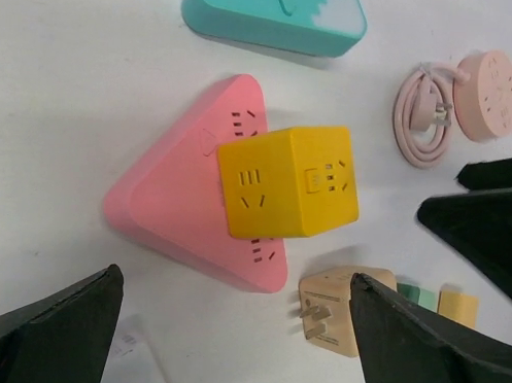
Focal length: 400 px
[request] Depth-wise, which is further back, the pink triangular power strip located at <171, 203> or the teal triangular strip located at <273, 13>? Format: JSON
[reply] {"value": "teal triangular strip"}
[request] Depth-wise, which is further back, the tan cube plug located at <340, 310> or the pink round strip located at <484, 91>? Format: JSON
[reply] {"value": "pink round strip"}
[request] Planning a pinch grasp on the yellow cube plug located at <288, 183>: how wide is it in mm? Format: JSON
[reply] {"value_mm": 80}
